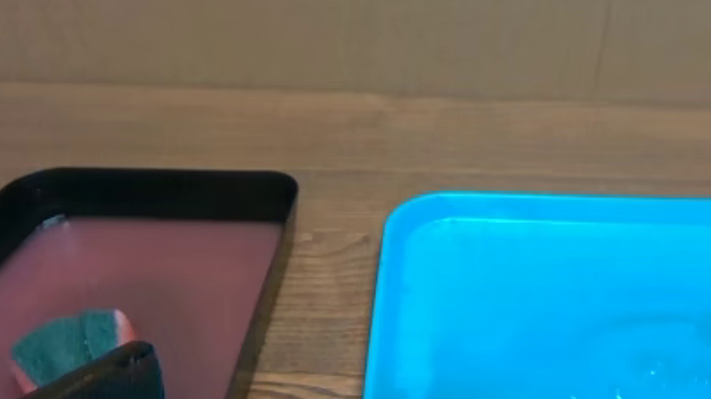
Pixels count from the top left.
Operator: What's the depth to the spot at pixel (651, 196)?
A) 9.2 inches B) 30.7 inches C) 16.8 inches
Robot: C
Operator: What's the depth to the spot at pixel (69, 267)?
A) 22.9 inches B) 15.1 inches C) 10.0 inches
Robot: B
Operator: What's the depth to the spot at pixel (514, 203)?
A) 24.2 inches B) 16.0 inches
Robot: B
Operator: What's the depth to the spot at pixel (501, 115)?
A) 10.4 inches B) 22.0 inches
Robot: B
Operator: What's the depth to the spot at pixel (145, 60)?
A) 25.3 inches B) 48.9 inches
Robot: A
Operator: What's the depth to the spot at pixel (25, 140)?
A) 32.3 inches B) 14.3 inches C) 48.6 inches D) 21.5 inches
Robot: D
